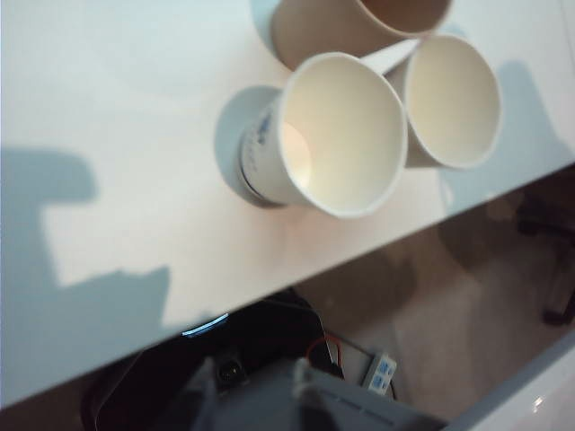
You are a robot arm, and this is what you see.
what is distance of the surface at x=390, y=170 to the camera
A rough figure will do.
0.21 m

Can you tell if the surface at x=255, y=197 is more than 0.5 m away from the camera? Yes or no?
No

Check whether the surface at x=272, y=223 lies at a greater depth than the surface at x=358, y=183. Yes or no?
Yes

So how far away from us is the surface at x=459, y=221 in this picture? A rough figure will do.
1.40 m

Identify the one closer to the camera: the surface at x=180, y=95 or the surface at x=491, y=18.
The surface at x=180, y=95

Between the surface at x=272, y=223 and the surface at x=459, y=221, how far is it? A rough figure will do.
1.28 m

